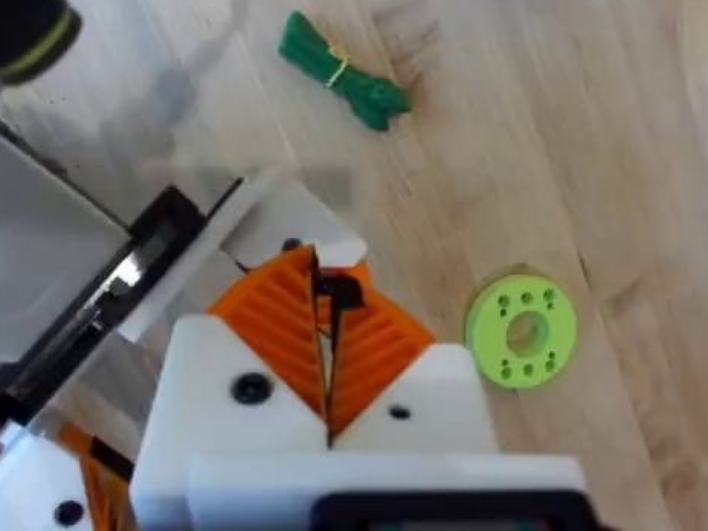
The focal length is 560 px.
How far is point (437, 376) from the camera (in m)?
0.158
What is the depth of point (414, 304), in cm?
43.0
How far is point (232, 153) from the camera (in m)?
0.388
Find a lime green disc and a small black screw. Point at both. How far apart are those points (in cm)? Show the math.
Lime green disc: at (519, 322), depth ≈ 44.5 cm
Small black screw: at (252, 391), depth ≈ 14.2 cm
Gap across the image ≈ 17.8 cm
Depth gap = 44.5 − 14.2 = 30.3 cm
Total distance = √(gap across the image² + depth gap²) = √(17.8² + 30.3²) = 35.1 cm
